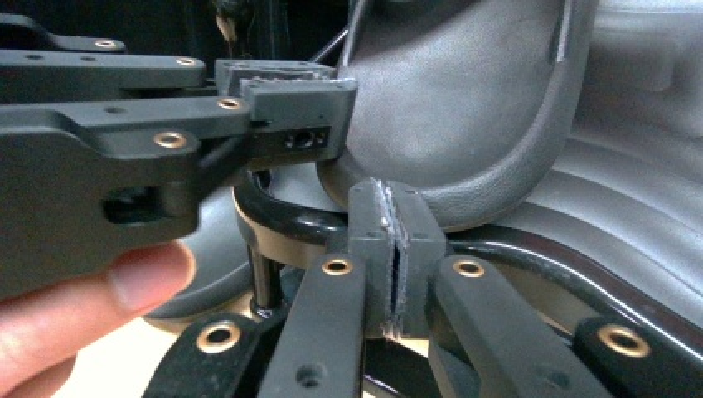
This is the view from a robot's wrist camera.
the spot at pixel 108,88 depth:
0.083 m
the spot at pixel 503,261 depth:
0.120 m
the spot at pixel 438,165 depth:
0.129 m
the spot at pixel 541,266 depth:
0.116 m
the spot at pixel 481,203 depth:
0.119 m
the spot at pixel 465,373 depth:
0.078 m
